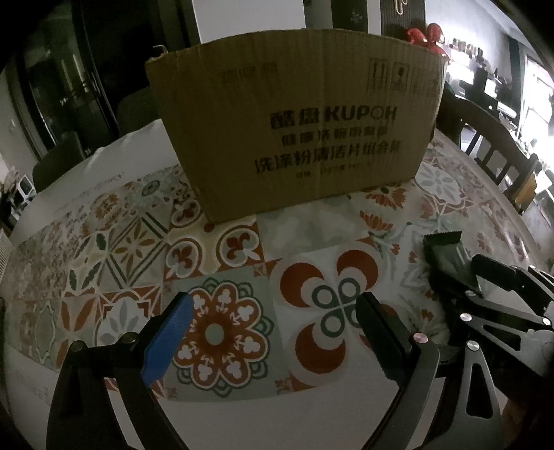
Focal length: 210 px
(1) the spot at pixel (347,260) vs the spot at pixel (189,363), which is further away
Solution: the spot at pixel (347,260)
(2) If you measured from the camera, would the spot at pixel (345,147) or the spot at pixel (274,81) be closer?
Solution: the spot at pixel (274,81)
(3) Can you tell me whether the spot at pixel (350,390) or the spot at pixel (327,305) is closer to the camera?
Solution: the spot at pixel (350,390)
